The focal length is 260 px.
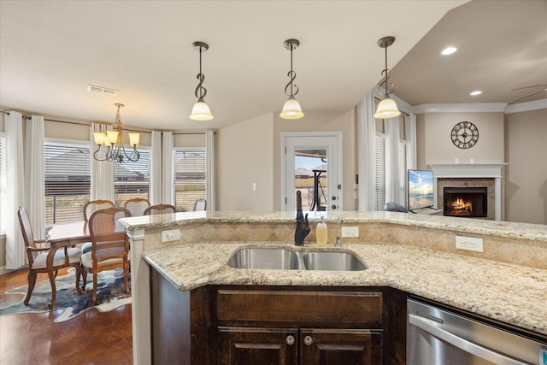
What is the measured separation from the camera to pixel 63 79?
2822mm

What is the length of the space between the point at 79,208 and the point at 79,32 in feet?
12.1

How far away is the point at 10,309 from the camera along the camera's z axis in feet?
8.96

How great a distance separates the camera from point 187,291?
1.18m

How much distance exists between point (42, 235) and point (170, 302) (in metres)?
4.18

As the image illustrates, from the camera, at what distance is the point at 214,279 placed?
1188 mm

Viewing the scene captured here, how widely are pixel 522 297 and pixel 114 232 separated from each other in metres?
3.39

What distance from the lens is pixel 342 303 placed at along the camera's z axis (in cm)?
116

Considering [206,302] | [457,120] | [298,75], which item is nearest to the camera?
[206,302]

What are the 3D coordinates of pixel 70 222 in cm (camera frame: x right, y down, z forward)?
(-356, 71, 449)

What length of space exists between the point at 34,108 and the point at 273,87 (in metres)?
3.69

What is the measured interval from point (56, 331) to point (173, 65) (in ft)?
8.91

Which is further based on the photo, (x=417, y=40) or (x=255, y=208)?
(x=255, y=208)

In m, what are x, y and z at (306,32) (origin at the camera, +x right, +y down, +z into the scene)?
(0.25, -1.16, 1.97)

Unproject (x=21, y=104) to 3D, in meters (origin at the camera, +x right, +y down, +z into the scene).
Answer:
(-3.65, -1.13, 3.71)

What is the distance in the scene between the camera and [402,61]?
3.47 metres

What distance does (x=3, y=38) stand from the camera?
2021 mm

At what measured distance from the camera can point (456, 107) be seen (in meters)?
5.49

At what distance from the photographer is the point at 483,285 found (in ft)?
3.58

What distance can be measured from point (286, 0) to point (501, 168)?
6.20m

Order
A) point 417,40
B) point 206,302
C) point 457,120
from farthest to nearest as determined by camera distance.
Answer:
point 457,120 → point 417,40 → point 206,302

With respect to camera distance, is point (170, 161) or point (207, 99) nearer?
point (207, 99)
